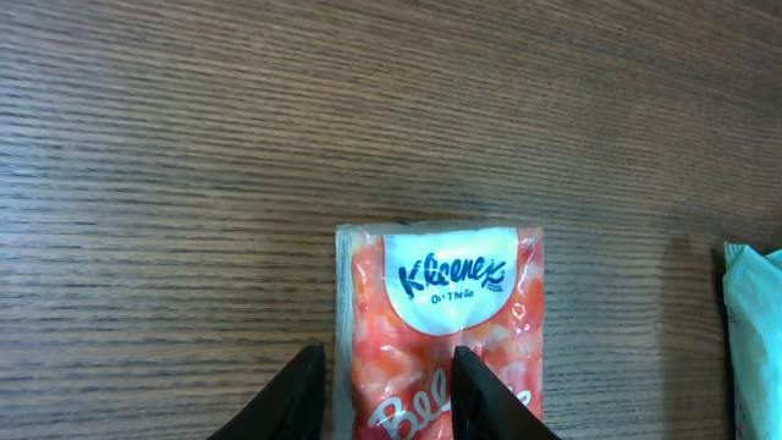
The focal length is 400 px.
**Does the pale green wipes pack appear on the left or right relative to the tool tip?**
right

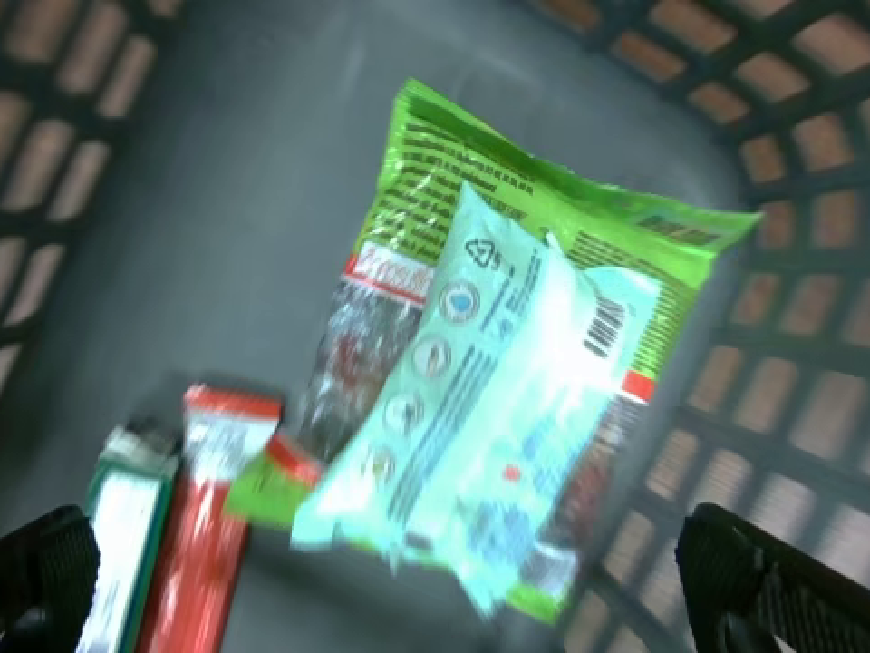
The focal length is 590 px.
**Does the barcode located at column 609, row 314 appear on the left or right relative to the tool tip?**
right

